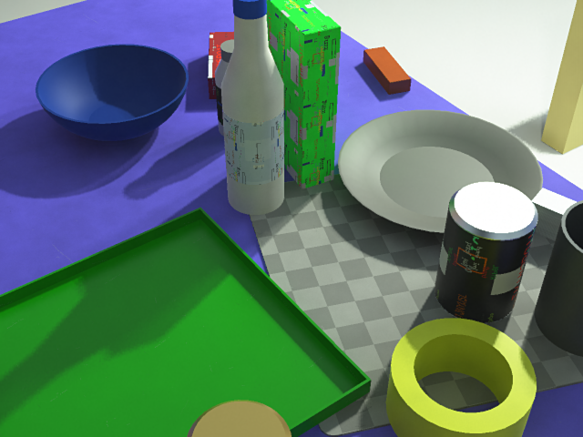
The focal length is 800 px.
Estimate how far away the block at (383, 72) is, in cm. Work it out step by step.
Real size ≈ 3.4 cm
Endpoints: (376, 78), (397, 62)
Apparent size = √((397 - 376)² + (78 - 62)²) = 26 px
Depth = focal length × real size / apparent size = 800 × 3.4 / 26 = 104.6 cm
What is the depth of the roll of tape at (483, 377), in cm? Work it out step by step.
Real size ≈ 11.2 cm
Endpoints: (389, 377), (535, 377)
Apparent size = 535 - 389 = 146 px
Depth = focal length × real size / apparent size = 800 × 11.2 / 146 = 61.4 cm
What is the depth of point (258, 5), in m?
0.695
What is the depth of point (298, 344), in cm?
69.5
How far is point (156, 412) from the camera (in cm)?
64.1
